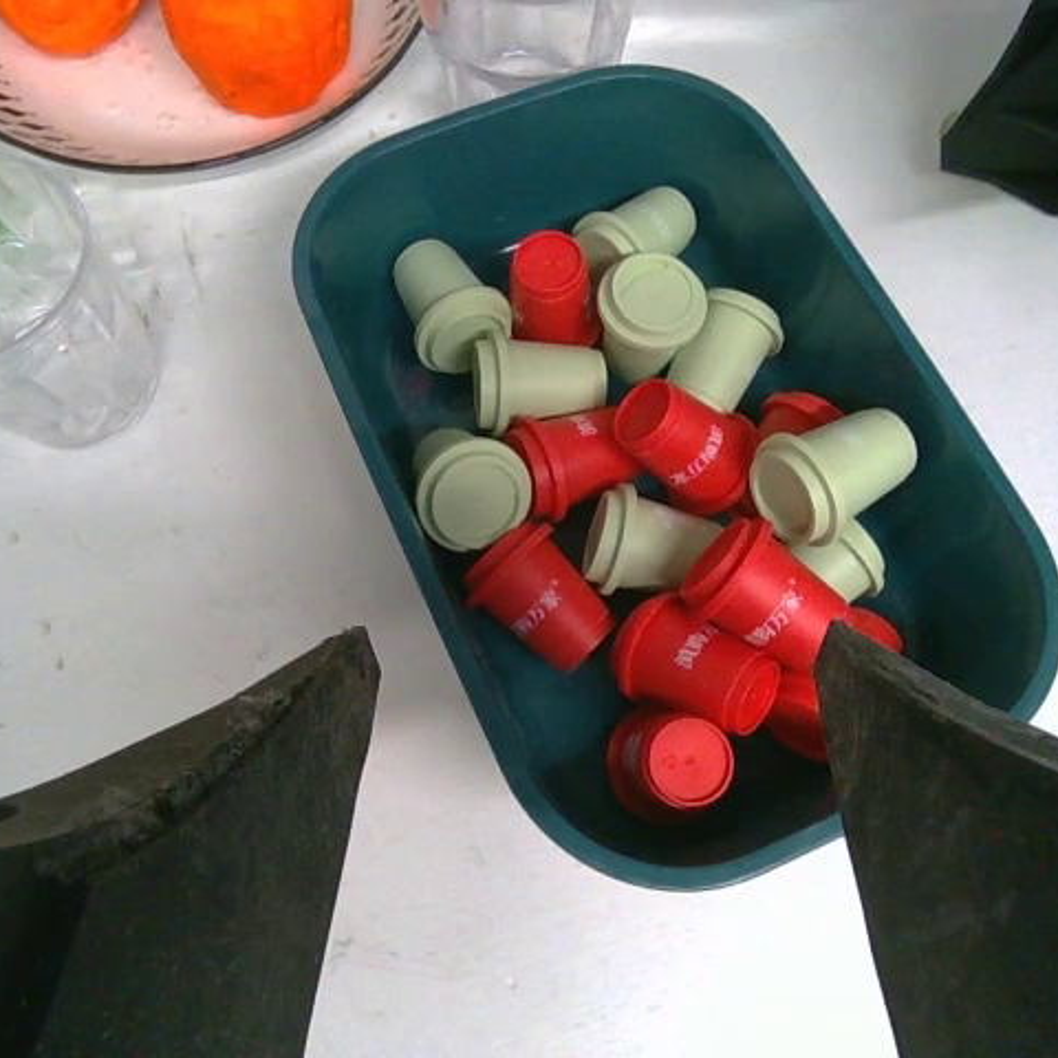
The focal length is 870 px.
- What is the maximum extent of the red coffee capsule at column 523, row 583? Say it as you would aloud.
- four centimetres
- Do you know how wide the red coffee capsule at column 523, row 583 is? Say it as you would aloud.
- three centimetres
